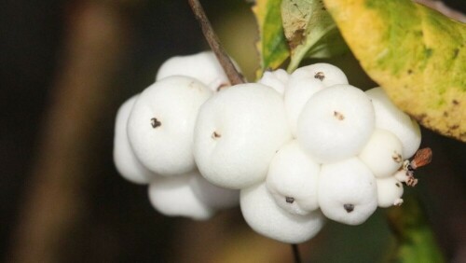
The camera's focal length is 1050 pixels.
Teleop here, how wide is the round white fruit at (239, 134) so I can set the jaws (centimetres)?
Answer: 1.3cm
What's the camera's distance to the round white fruit at (239, 134)?
Options: 23.6cm | 11.9cm | 6.0cm | 46.9cm
Answer: 11.9cm
